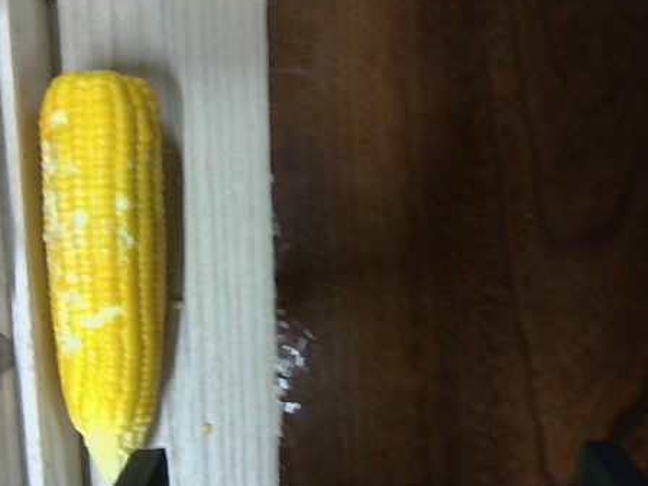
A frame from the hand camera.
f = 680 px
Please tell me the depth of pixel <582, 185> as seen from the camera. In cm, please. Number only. 22.8
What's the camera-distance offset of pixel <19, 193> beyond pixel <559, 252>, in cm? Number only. 5.0
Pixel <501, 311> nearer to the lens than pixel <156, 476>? No
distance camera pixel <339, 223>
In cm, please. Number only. 22.7
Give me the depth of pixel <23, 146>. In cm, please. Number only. 28.3
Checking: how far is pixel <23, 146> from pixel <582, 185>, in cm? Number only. 22.1
